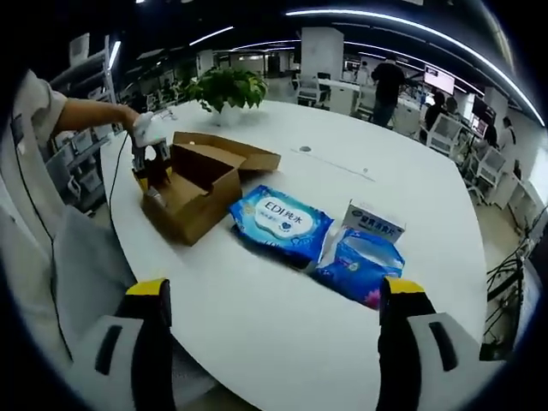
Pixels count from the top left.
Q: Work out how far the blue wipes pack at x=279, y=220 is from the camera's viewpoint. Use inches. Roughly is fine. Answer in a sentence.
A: The blue wipes pack at x=279, y=220 has a depth from the camera of 12 in.
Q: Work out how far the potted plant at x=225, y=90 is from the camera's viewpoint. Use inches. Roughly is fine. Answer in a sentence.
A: The potted plant at x=225, y=90 has a depth from the camera of 25 in.
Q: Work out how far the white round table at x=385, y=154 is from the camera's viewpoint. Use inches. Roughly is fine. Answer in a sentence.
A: The white round table at x=385, y=154 has a depth from the camera of 23 in.
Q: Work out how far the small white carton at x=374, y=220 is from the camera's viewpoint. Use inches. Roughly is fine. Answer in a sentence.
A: The small white carton at x=374, y=220 has a depth from the camera of 11 in.
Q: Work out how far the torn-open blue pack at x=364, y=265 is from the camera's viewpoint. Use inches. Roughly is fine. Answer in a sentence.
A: The torn-open blue pack at x=364, y=265 has a depth from the camera of 9 in.
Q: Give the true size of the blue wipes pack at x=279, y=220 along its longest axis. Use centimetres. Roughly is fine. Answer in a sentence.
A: The estimate for the length of the blue wipes pack at x=279, y=220 is 17 cm.
